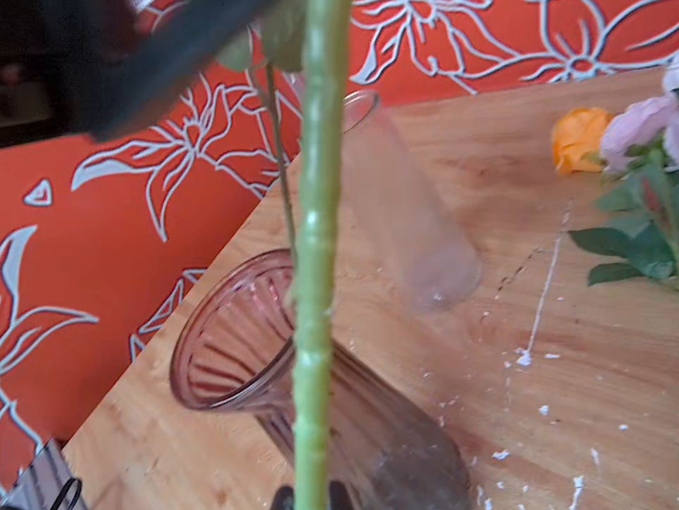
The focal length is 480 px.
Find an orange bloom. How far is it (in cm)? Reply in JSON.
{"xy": [579, 131], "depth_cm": 45.4}
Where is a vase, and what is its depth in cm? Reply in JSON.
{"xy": [395, 458], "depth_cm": 29.1}
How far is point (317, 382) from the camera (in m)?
0.073
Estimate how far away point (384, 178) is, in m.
0.400
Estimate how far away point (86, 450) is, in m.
0.659
